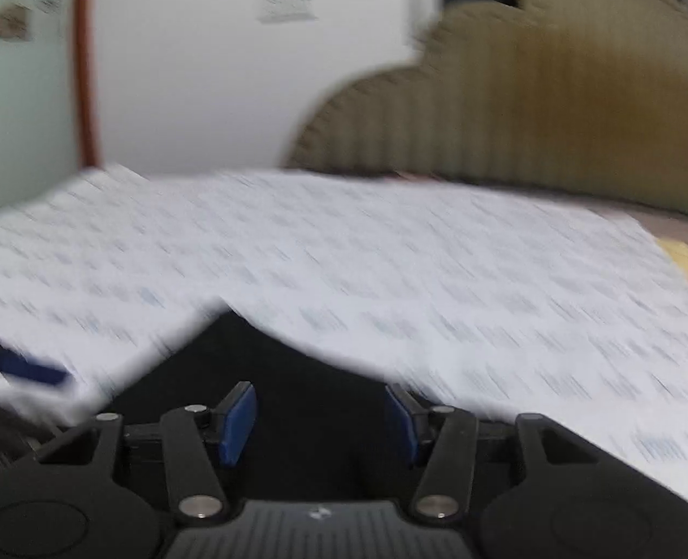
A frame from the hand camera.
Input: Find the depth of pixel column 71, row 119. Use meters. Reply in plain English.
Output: Pixel column 71, row 119 appears at a camera distance of 1.169 meters.
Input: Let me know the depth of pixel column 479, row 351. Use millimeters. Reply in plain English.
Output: Pixel column 479, row 351 lies at roughly 352 millimeters from the camera.
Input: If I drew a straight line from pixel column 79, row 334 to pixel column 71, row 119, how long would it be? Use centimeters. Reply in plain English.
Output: The straight-line distance between pixel column 79, row 334 and pixel column 71, row 119 is 127.2 centimeters.
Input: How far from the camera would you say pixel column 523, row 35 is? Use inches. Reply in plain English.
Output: Along the camera's viewing axis, pixel column 523, row 35 is 36.4 inches out.
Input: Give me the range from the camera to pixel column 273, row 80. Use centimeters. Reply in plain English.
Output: Relative to the camera, pixel column 273, row 80 sits at a depth of 113.3 centimeters.
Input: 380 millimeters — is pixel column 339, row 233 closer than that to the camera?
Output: no
